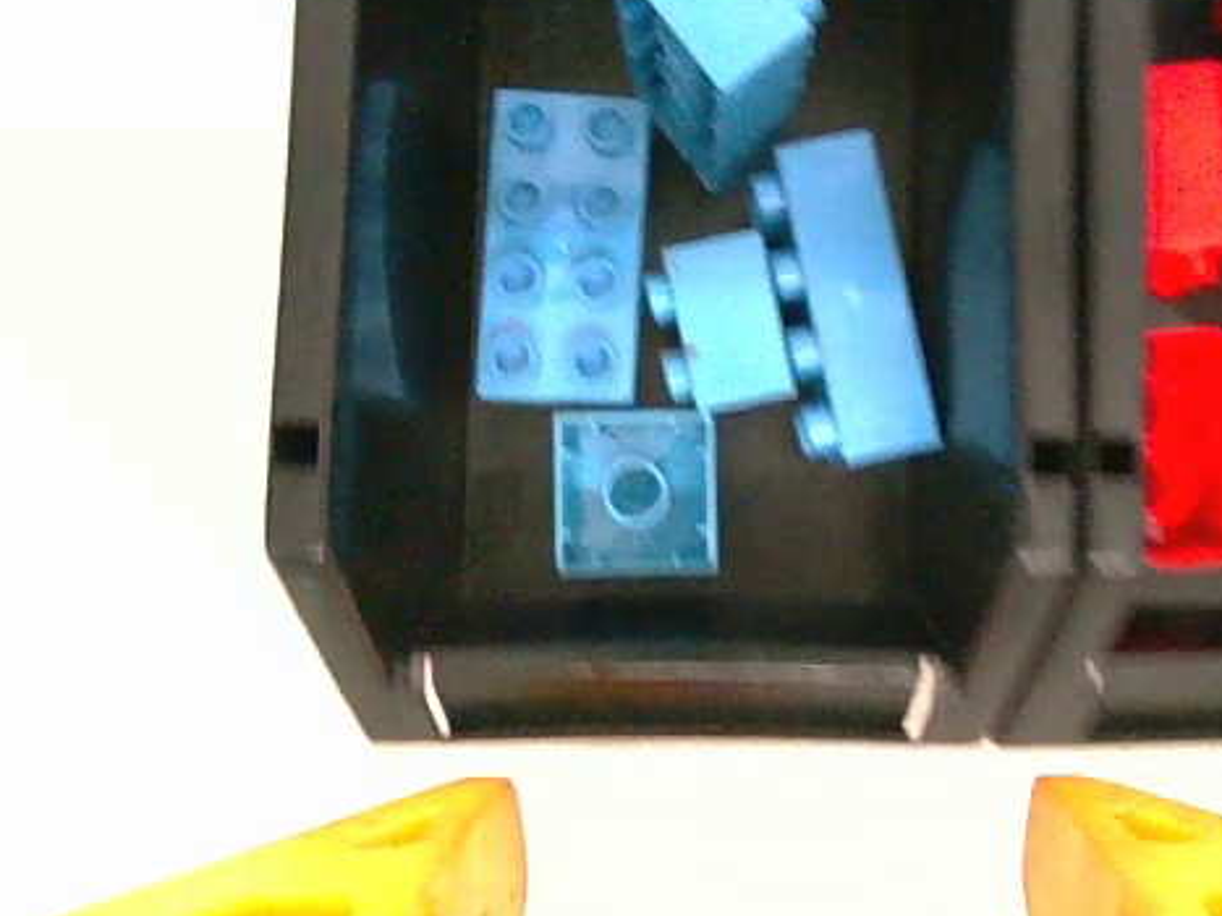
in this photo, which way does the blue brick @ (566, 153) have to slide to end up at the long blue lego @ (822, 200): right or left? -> right
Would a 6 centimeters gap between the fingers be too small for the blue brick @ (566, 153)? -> no
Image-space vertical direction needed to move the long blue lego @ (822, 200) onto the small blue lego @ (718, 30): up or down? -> up
